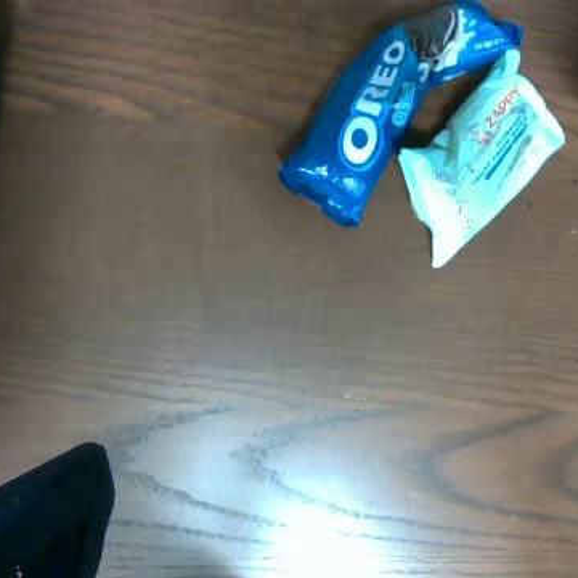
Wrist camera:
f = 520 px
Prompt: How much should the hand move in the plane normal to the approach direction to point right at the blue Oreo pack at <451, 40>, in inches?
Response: 2.3 inches right; 2.7 inches up

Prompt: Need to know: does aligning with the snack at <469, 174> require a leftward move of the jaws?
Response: no

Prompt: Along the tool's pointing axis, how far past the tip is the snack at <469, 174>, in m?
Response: roughly 0.247 meters

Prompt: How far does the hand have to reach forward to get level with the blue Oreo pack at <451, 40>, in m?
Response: roughly 0.282 meters

